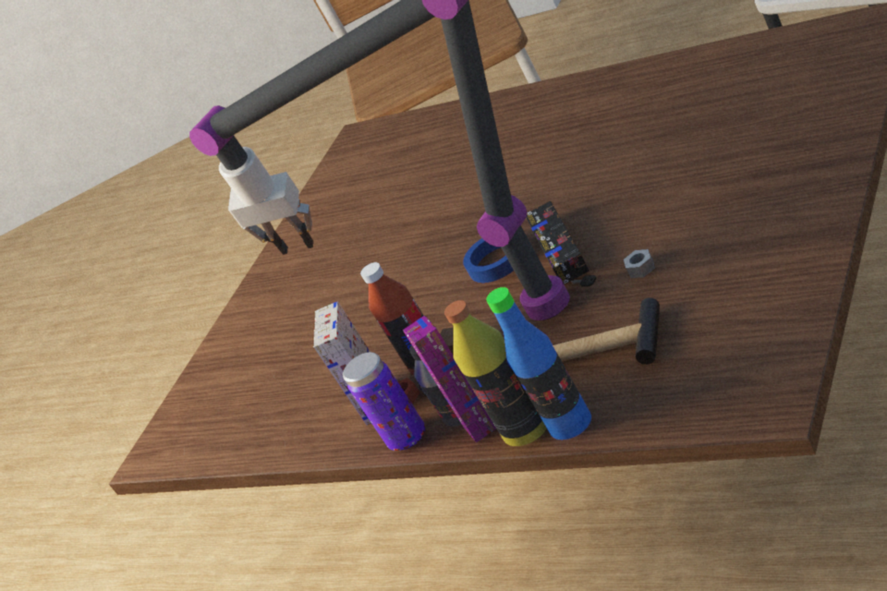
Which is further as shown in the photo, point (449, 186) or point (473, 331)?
point (449, 186)

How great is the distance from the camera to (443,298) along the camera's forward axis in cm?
231.6

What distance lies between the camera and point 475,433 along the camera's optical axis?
198.7 cm

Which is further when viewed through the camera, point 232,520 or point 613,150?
point 232,520

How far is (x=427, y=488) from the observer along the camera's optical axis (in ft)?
9.76

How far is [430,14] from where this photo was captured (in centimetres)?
182.8

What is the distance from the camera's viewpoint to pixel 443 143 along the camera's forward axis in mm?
2734

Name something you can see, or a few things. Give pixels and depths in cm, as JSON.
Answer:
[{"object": "bottle", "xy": [540, 370], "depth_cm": 184.7}]

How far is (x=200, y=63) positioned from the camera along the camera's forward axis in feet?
16.20

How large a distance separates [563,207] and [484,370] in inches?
22.23

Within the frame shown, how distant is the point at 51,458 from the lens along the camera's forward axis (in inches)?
148.79

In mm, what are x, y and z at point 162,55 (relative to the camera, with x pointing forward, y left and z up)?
(4907, 950, 810)

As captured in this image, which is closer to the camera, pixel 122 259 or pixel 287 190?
pixel 287 190

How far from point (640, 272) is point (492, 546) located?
0.84m

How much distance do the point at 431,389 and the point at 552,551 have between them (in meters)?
0.78

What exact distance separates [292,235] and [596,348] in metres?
0.89

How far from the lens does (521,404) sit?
6.271ft

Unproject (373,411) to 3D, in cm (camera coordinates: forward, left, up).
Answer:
(201.1, 9.7, -16.0)
